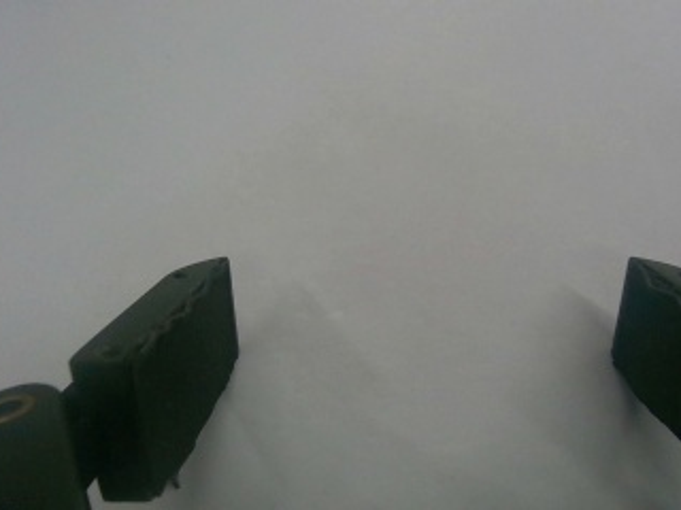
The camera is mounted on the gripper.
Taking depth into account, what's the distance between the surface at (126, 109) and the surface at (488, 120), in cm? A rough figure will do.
~11 cm.
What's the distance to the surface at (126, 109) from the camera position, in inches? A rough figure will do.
~6 in.
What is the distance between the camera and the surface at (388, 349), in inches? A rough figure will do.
~4 in.
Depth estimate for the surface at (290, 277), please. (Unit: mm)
~111 mm.
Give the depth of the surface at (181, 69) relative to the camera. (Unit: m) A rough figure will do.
~0.15 m.
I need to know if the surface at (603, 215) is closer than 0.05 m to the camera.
No.
